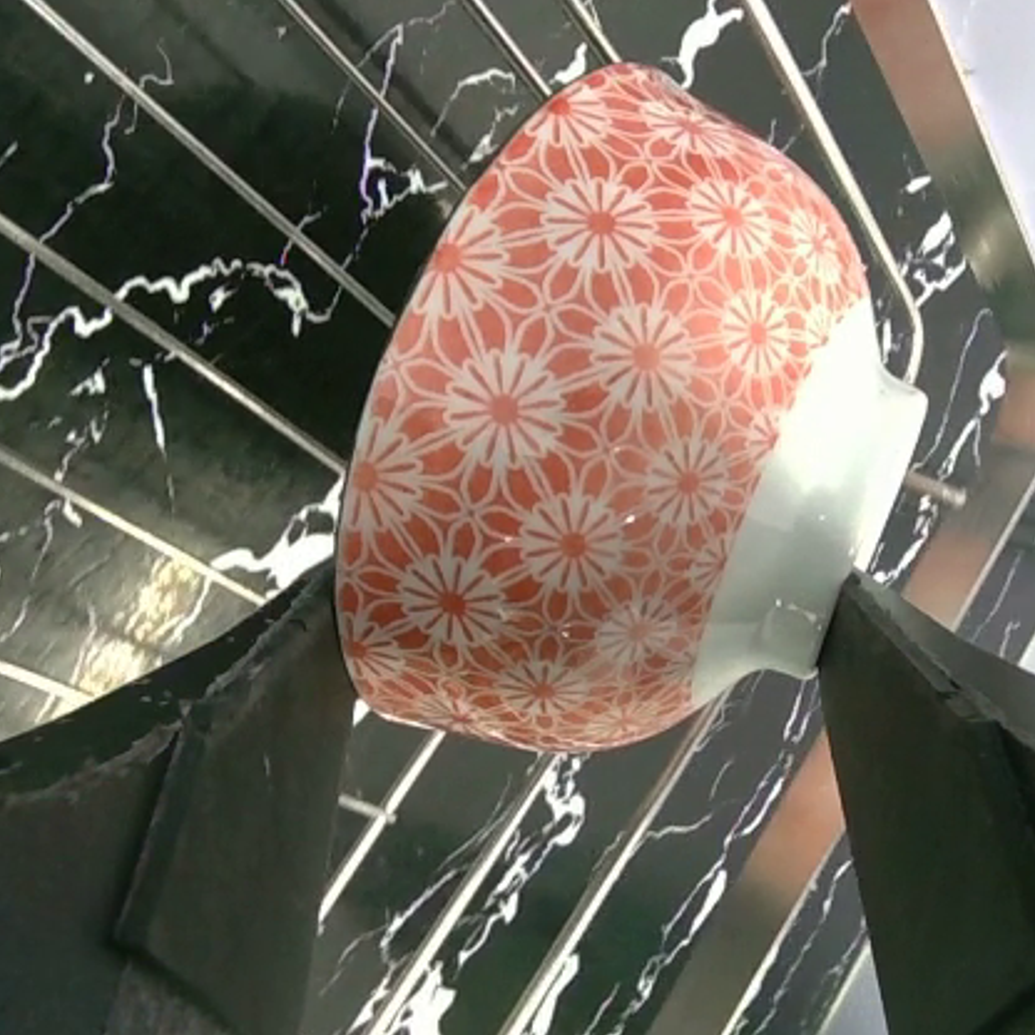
(1) Not the length, the width: how wide is the pink bowl?
[A] 4.7 cm [B] 6.7 cm [C] 3.3 cm [D] 2.4 cm
Solution: B
(2) What's the range from the camera to the pink bowl?
[A] 11.5 cm [B] 17.3 cm
Solution: A
